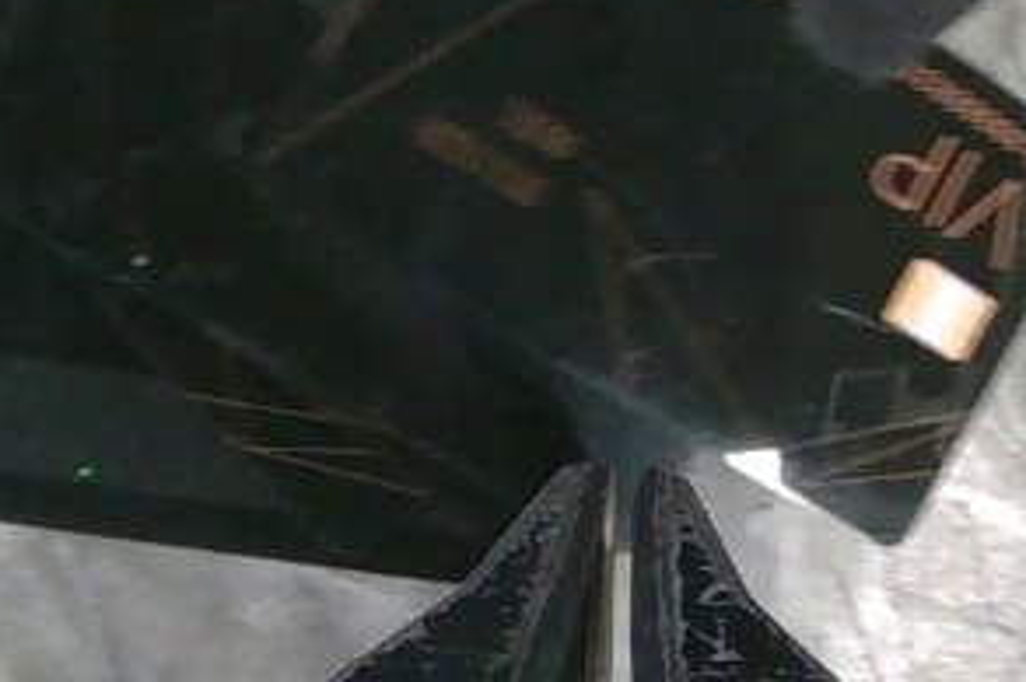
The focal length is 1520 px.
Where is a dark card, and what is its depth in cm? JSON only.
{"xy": [747, 232], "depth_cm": 17.3}
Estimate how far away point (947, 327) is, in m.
0.179
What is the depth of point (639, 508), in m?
0.142
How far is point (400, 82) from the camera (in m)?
0.163
